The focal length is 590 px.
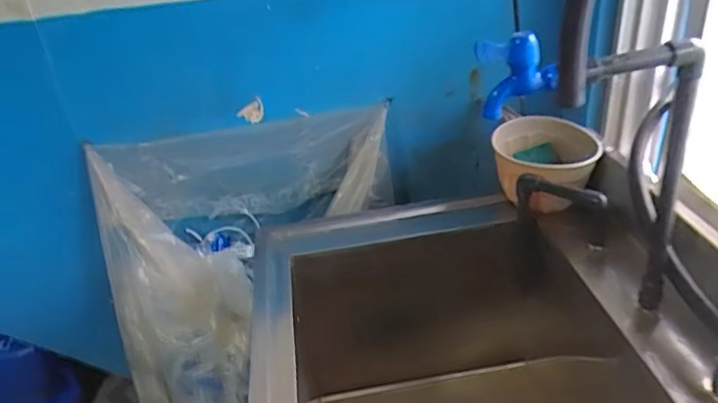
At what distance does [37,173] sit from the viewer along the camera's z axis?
1058 mm

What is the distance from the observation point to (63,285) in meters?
1.229

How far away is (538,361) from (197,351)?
0.650 m

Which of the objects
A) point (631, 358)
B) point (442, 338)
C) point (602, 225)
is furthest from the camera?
point (442, 338)

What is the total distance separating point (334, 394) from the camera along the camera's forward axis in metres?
1.118

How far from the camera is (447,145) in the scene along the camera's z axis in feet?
3.742

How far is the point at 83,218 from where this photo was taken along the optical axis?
1117 millimetres

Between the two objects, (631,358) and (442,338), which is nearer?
(631,358)

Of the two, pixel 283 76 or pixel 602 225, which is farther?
pixel 283 76

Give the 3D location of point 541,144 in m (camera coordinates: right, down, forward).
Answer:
(0.325, -0.102, 1.041)

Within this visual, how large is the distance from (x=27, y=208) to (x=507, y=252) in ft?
2.959

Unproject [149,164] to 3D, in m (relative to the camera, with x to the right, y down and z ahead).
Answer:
(-0.397, -0.071, 1.109)

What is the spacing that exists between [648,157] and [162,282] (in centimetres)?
84.9

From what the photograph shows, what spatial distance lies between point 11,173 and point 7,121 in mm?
113

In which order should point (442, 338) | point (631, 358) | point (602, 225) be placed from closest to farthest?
point (602, 225)
point (631, 358)
point (442, 338)

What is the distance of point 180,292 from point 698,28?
37.25 inches

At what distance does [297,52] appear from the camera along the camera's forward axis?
1.004m

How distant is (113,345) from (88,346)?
0.192 feet

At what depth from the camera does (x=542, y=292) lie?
1.082 metres

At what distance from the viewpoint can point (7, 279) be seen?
1228mm

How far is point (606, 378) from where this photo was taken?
108.4cm

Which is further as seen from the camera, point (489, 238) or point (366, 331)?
point (366, 331)

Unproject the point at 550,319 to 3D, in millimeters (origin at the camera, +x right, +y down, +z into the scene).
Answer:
(366, 226, 1120)
